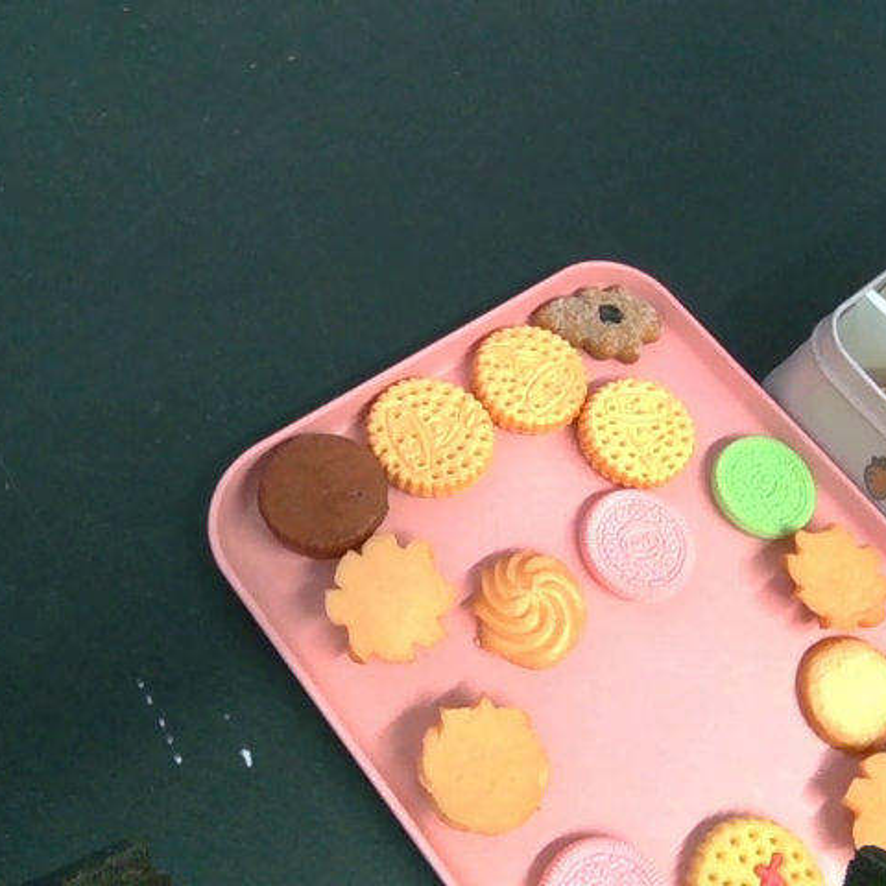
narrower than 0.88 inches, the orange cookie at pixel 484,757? No.
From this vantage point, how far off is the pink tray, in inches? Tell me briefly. It's 10.9 inches away.
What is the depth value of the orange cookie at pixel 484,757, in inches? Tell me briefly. Around 9.8 inches.
